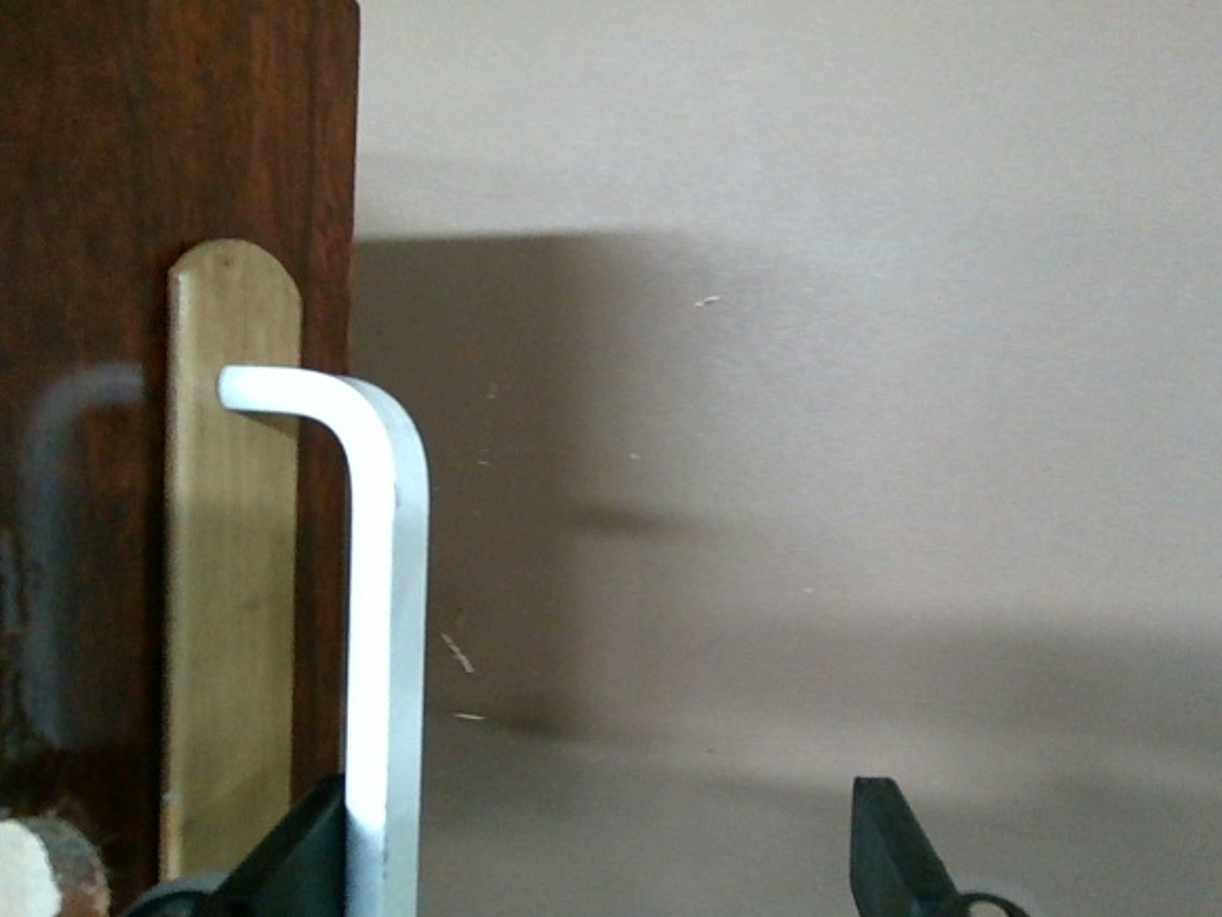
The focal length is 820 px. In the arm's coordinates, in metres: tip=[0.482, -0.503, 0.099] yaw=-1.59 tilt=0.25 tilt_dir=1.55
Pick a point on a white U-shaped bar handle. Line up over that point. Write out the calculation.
White U-shaped bar handle: at (376, 431)
Spot straight below the gripper: (717, 649)
Offset right in the picture ≈ -0.026 m
Offset up in the picture ≈ 0.075 m
Picture right, in the arm's axes = (cos(yaw), sin(yaw)) = (cos(-1.59), sin(-1.59)) = (-0.019, -1.000)
Picture up, in the arm's axes = (-sin(yaw), cos(yaw)) = (1.000, -0.019)
Move = offset right × picture right + offset up × picture up = -0.026 × (-0.019, -1.000) + 0.075 × (1.000, -0.019) = (0.075, 0.025) m
Goal = tip + move = (0.482, -0.503) + (0.075, 0.025) = (0.557, -0.478) m
Length of the move = √(0.075² + 0.025²) = 0.079 m
Lined up before moving (within 0.02 m)? 0.079 ≥ 0.02, so no
